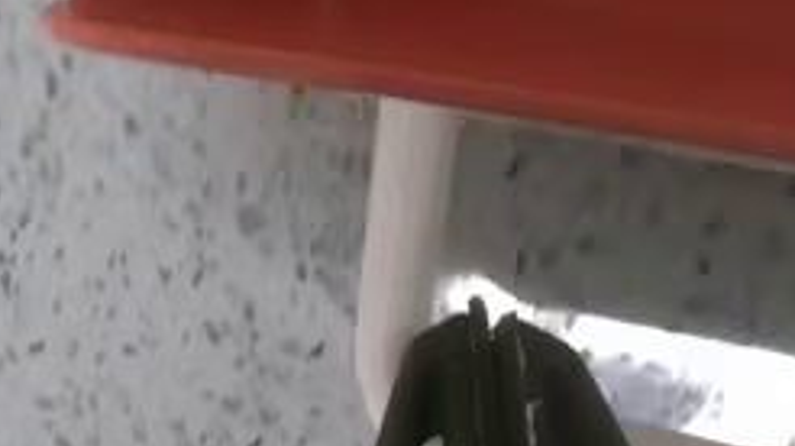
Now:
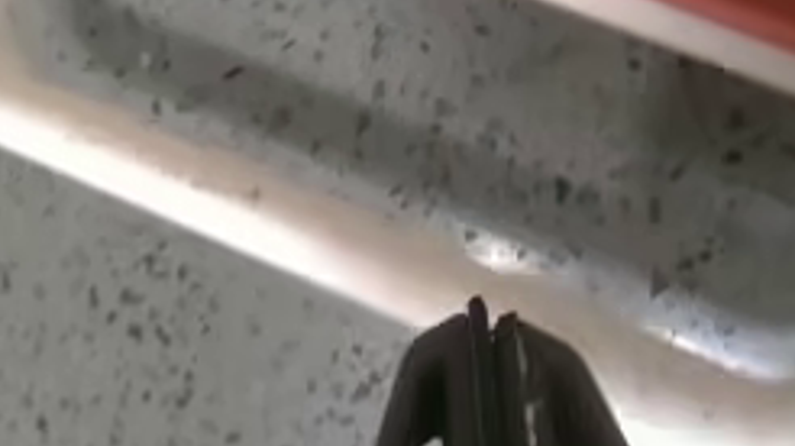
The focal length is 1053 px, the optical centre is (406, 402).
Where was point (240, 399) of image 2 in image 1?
out of view
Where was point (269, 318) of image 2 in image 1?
out of view
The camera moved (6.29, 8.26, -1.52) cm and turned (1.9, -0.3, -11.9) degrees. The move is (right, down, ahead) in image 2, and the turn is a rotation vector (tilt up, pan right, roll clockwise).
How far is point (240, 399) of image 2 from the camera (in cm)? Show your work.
Match in image 1: out of view, so can't triangulate
Depth: about 20.4 cm
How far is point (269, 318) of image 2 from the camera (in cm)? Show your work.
Match in image 1: out of view, so can't triangulate
Depth: about 19.5 cm
